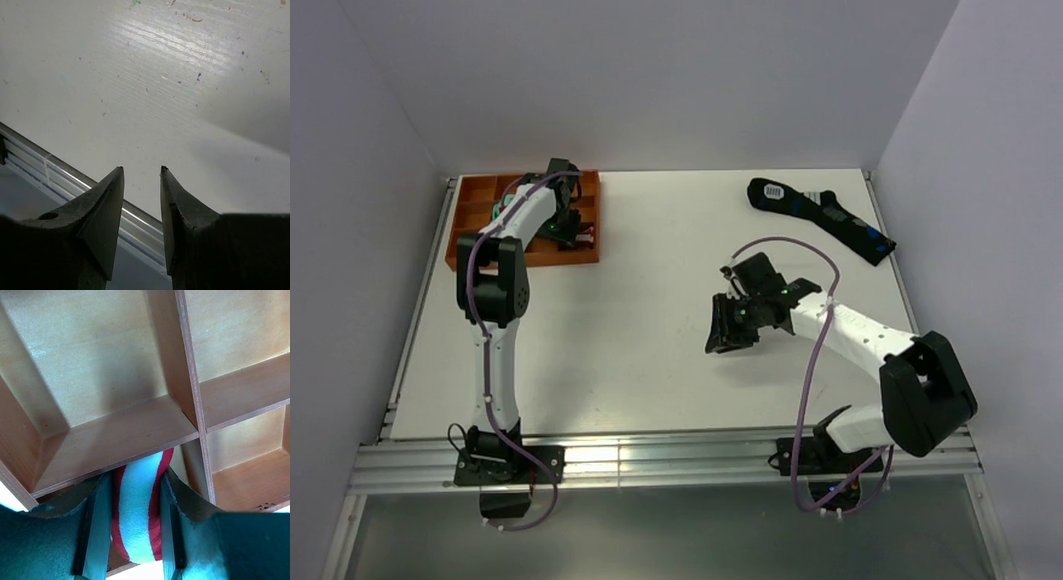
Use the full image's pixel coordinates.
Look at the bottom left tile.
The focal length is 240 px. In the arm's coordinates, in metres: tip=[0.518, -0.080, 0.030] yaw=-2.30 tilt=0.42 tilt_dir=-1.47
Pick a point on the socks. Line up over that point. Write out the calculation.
Socks: pixel (137, 513)
Spot straight below the gripper: (137, 464)
Error right in the image: about -0.010 m
Error up in the image: about 0.001 m
Image right, in the arm's axes = (cos(yaw), sin(yaw)) = (cos(-2.30), sin(-2.30)) = (-0.666, -0.746)
Image up, in the arm's axes = (-sin(yaw), cos(yaw)) = (0.746, -0.666)
Move = error right * image right + error up * image up = -0.010 * (-0.666, -0.746) + 0.001 * (0.746, -0.666) = (0.007, 0.007) m
Goal = tip + move = (0.518, -0.080) + (0.007, 0.007) = (0.525, -0.073) m
Distance to move = sqrt(0.007^2 + 0.007^2) = 0.010 m
Lined up before moving (within 0.02 m)? 0.010 < 0.02, so yes
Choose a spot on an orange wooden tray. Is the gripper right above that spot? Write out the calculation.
Orange wooden tray: pixel (105, 435)
Spot straight below the gripper: (137, 464)
Error right in the image: about -0.018 m
Error up in the image: about 0.027 m
Image right, in the arm's axes = (cos(yaw), sin(yaw)) = (cos(-2.30), sin(-2.30)) = (-0.666, -0.746)
Image up, in the arm's axes = (-sin(yaw), cos(yaw)) = (0.746, -0.666)
Move = error right * image right + error up * image up = -0.018 * (-0.666, -0.746) + 0.027 * (0.746, -0.666) = (0.032, -0.005) m
Goal = tip + move = (0.518, -0.080) + (0.032, -0.005) = (0.550, -0.085) m
Distance to move = sqrt(0.032^2 + (-0.005)^2) = 0.032 m
Lined up (within 0.02 m)? 0.032 >= 0.02, so no
